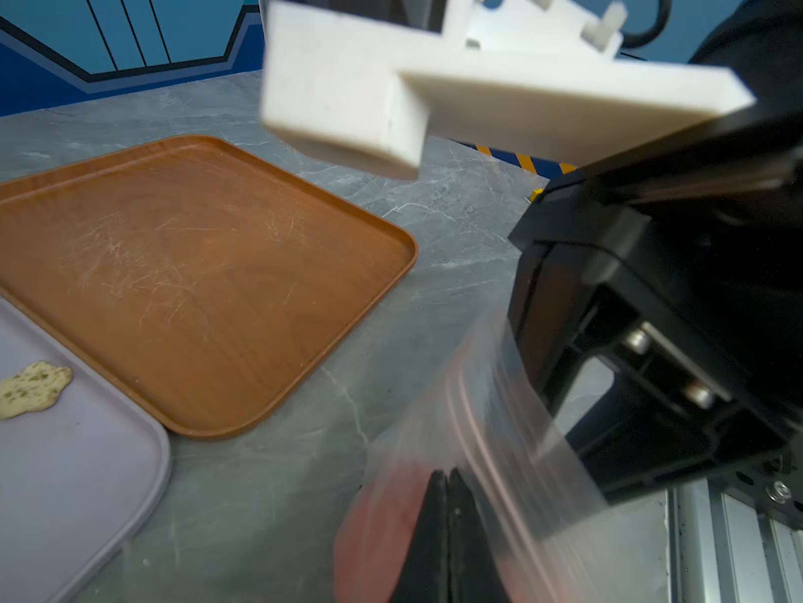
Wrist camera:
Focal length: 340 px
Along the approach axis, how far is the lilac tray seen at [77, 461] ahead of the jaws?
around 0.052 metres
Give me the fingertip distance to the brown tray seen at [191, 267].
around 0.270 metres
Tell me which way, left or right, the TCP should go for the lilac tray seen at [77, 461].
left
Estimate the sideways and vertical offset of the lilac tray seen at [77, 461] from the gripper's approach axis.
left: 0.184 metres and down: 0.056 metres
